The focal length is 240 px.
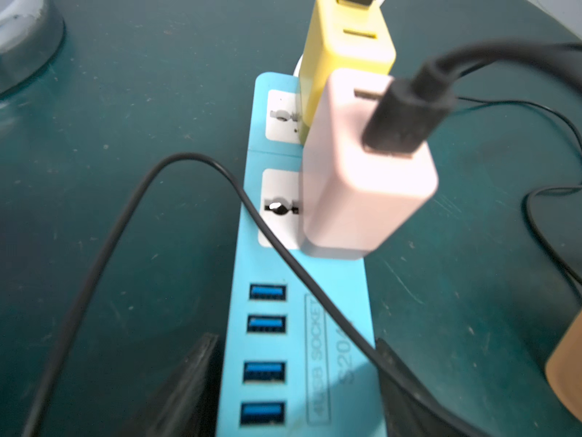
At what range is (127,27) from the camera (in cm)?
17.1

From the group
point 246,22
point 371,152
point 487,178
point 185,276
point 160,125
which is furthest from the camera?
point 246,22

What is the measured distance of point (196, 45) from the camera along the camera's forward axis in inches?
6.86

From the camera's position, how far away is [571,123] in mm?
207

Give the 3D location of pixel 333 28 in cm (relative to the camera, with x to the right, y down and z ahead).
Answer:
(1.5, -6.2, 8.3)

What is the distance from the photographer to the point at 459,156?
16.9cm

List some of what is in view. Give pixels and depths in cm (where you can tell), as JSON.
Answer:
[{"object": "yellow adapter", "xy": [345, 50], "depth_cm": 8.0}, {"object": "thin black cable", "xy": [118, 234]}, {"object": "light-blue power strip", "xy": [299, 340], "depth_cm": 7.9}]

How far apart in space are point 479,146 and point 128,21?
0.884ft

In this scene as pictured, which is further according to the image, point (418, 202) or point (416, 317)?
point (416, 317)

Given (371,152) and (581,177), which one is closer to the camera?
(371,152)

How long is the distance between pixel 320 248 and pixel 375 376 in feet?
0.137

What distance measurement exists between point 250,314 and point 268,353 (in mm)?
13

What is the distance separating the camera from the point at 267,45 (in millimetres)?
188

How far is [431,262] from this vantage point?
0.129 m

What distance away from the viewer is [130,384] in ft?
0.289

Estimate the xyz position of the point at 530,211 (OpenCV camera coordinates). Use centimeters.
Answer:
(15.6, -0.4, 15.6)

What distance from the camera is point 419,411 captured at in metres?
0.062

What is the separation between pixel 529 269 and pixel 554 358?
4.7 centimetres
